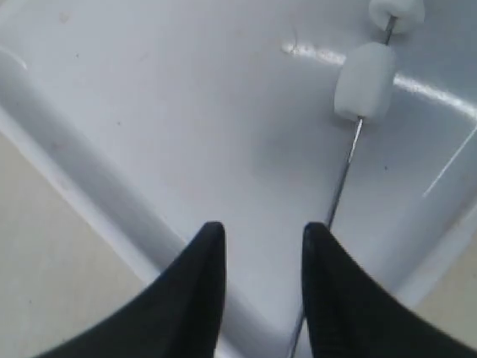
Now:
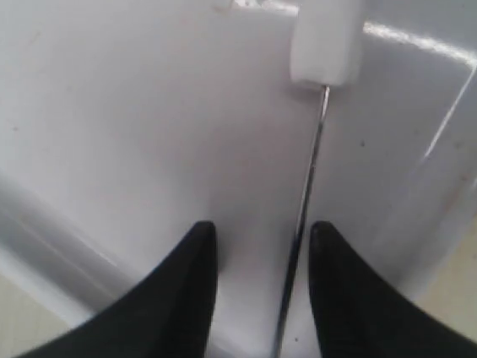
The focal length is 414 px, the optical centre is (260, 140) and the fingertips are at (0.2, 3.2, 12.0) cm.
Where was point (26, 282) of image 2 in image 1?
[116, 242]
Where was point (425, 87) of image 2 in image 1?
[439, 130]
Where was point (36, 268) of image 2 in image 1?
[125, 232]
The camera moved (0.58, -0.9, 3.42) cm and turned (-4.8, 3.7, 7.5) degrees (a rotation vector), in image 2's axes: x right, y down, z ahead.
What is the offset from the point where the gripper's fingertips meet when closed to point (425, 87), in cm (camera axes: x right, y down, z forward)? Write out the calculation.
In image 1: (439, 130)
Lens distortion: small
Corrected for the turn = (439, 130) rotated by (4.8, -3.7, -7.5) degrees = (404, 75)
Disparity in x = 404 - 425 = -21 px
Pixels from centre = 404 - 260 = 144 px
Depth = (focal length * move right - pixels from centre * move ahead) / disparity = (414 * 0.58 - 144 * 3.42) / (-21) = (240.12 - 492.48) / (-21) = -252.36 / (-21) = 12.0 cm
Right of the camera = (x - centre x) * depth / focal length = (425 - 260) * 12.0 / 414 = 4.8 cm
Down from the camera = (y - centre y) * depth / focal length = (87 - 140) * 12.0 / 414 = -1.5 cm
From the fingertips = (right, down, depth) - fingertips = (4.8, -1.5, 12.0) - (0.2, 3.2, 12.0) = (4.6, -4.7, 0.0) cm
Between the fingers? no
